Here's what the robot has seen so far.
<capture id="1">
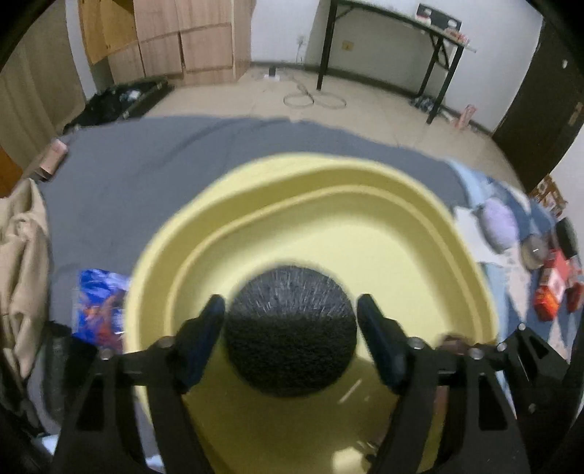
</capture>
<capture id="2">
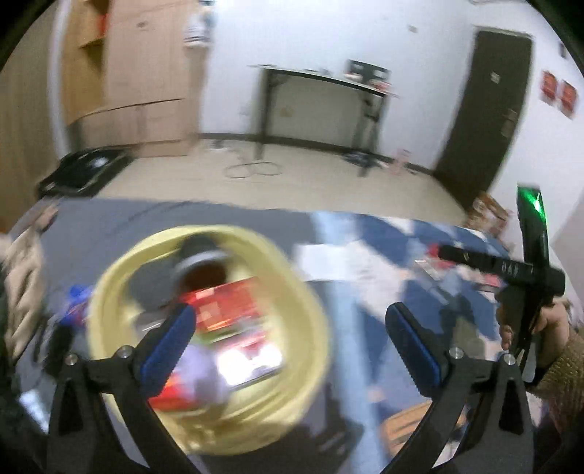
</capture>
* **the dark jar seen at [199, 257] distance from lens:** 228 mm
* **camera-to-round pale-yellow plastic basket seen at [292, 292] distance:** 260 mm
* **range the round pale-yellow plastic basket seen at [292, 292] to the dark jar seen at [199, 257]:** 115 mm
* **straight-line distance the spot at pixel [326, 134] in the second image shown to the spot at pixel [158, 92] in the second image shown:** 1593 mm
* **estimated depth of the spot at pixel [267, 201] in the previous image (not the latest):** 135 mm
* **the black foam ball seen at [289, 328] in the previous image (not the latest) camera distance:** 98 mm
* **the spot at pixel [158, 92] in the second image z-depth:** 1163 mm
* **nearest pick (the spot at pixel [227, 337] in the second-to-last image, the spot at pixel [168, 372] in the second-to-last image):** The spot at pixel [168, 372] in the second-to-last image
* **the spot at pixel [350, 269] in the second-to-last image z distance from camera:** 149 mm
